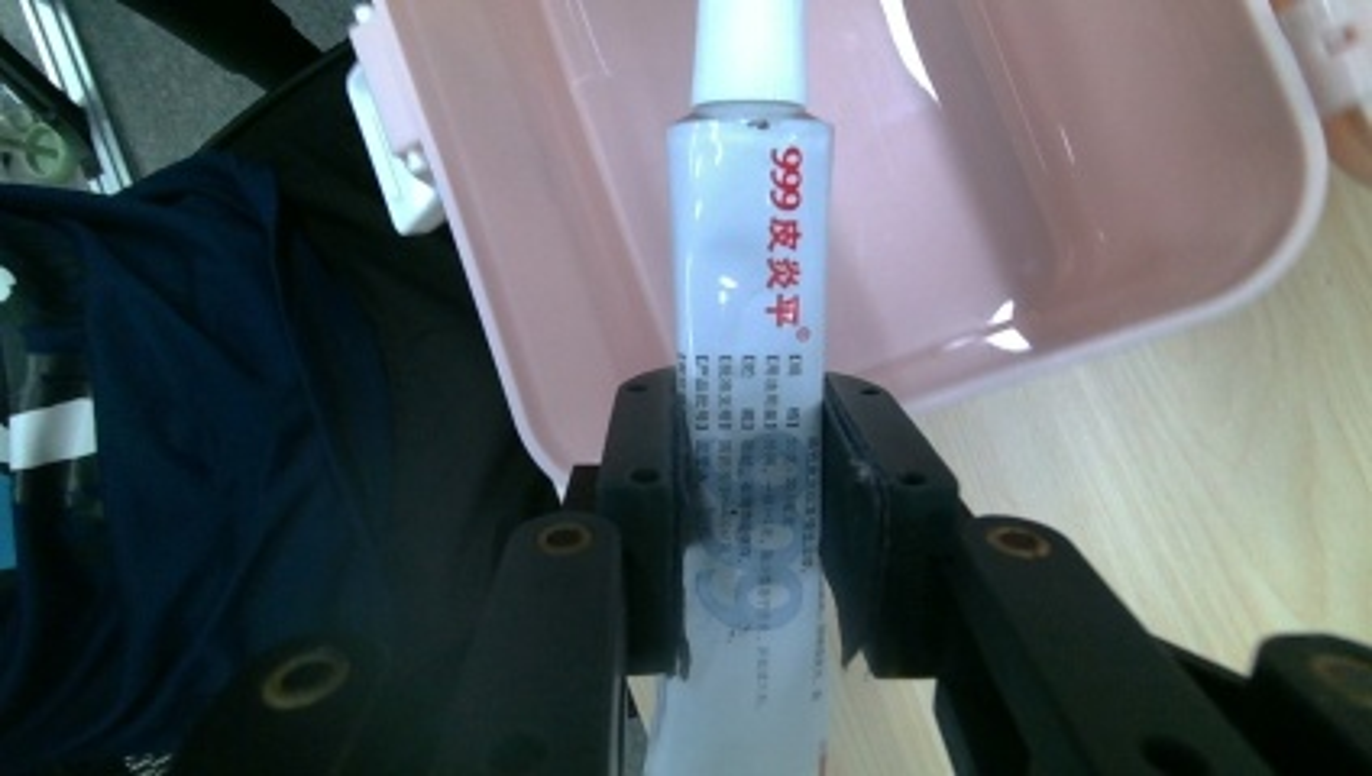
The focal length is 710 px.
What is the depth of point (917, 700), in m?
0.265
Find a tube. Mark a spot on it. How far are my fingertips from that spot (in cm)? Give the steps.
Where the fingertips would meet: pixel (740, 428), depth ≈ 11.2 cm
Tube: pixel (739, 722), depth ≈ 11.0 cm
Ahead = object depth − fingertip depth = 11.0 − 11.2 = -0.2 cm
Right of the fingertips ≈ 0.0 cm
Down from the fingertips ≈ 4.6 cm
Straight-line distance = √(ahead² + right² + down²) = √((-0.2)² + 0.0² + 4.6²) = 4.6 cm
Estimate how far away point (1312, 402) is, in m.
0.228
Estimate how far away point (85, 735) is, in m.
0.349
